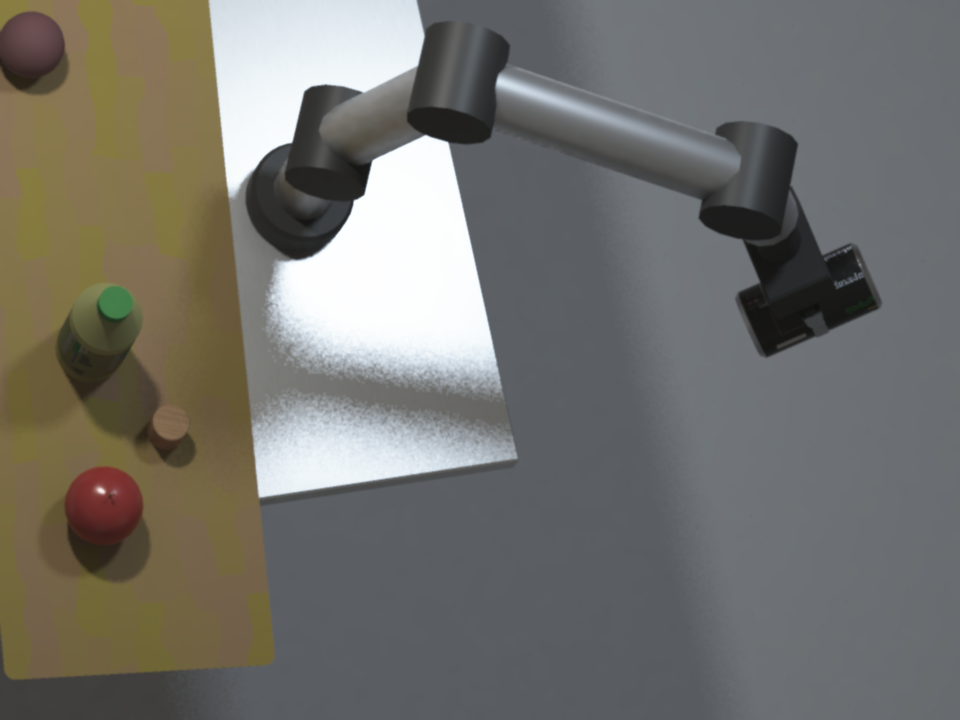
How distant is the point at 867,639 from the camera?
4.928 metres

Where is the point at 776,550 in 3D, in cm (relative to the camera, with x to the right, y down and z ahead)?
(33.6, 21.6, 493.2)

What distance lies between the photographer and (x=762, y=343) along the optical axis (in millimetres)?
3977

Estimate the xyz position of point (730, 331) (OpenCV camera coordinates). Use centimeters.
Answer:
(28.7, -3.3, 499.5)

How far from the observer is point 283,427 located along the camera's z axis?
13.003ft

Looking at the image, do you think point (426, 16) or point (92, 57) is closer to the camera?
point (92, 57)

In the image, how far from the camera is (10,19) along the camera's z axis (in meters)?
3.966

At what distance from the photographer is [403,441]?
13.084 feet

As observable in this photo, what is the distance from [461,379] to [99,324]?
37.7cm

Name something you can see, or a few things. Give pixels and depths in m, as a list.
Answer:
- cylinder [168, 427]: 3.902 m
- can [833, 308]: 3.967 m

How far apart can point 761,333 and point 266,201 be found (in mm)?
468

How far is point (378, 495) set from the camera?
4834 millimetres

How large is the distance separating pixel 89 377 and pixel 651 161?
562mm

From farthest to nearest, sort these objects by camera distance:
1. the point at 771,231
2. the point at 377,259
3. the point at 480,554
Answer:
the point at 480,554 → the point at 377,259 → the point at 771,231

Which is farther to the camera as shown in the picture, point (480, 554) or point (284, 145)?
point (480, 554)

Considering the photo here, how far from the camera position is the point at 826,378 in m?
5.008

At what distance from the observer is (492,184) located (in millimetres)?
4975

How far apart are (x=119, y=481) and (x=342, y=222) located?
0.339m
